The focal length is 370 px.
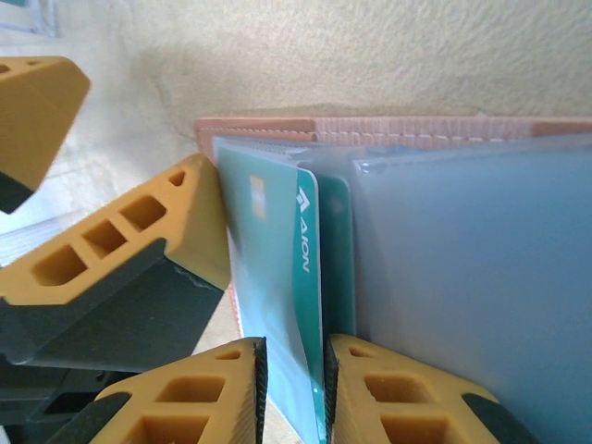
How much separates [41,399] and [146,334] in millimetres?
26

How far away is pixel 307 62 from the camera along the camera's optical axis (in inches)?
3.14

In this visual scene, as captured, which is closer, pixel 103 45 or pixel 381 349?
pixel 381 349

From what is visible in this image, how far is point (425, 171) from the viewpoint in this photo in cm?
6.1

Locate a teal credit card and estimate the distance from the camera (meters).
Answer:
(277, 259), 0.096 meters

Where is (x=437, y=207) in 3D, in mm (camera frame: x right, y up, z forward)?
(24, 2, 61)

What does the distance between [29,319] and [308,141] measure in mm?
72

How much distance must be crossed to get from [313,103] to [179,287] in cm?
5.8

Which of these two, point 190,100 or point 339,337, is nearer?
point 339,337

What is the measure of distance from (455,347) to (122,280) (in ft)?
0.235

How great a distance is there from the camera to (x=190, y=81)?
0.395ft

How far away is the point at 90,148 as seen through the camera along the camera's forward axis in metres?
0.258

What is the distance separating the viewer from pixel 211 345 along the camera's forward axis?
0.211m

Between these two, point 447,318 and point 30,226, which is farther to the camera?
point 30,226

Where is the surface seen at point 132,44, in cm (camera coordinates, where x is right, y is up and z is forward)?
(-6.4, 6.9, 14.3)

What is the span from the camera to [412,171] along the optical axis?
62 millimetres

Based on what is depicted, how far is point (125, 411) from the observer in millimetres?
58

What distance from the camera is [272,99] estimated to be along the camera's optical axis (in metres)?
0.093
